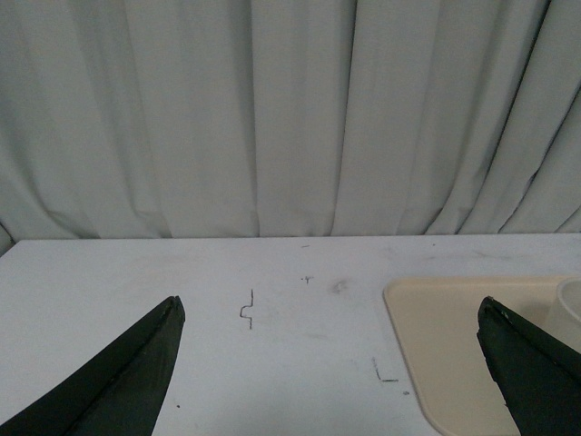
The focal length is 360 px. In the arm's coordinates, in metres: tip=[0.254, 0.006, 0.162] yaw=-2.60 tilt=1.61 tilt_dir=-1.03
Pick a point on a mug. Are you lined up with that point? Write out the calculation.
Mug: pixel (571, 313)
Where the gripper would land if it went straight down: below the image
Offset right in the image ≈ 0.250 m
Offset up in the image ≈ 0.169 m
Image right, in the arm's axes = (cos(yaw), sin(yaw)) = (cos(-2.60), sin(-2.60)) = (-0.857, -0.516)
Image up, in the arm's axes = (-sin(yaw), cos(yaw)) = (0.516, -0.857)
Move = offset right · image right + offset up · image up = 0.250 · (-0.857, -0.516) + 0.169 · (0.516, -0.857) = (-0.127, -0.274) m
New position = tip + move = (0.254, 0.006) + (-0.127, -0.274) = (0.127, -0.268) m
Length of the move = √((-0.127)² + (-0.274)²) = 0.302 m
Lined up (within 0.02 m)? 0.302 ≥ 0.02, so no
